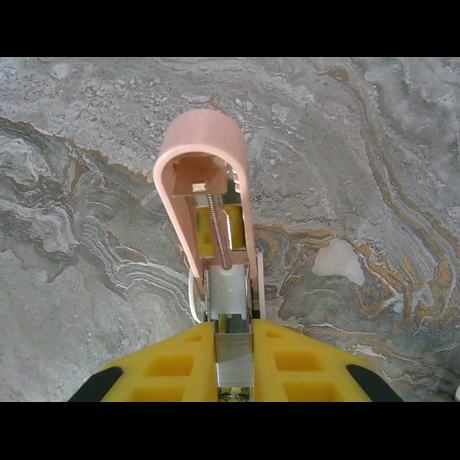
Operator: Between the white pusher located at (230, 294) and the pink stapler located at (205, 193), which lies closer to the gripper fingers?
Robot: the white pusher
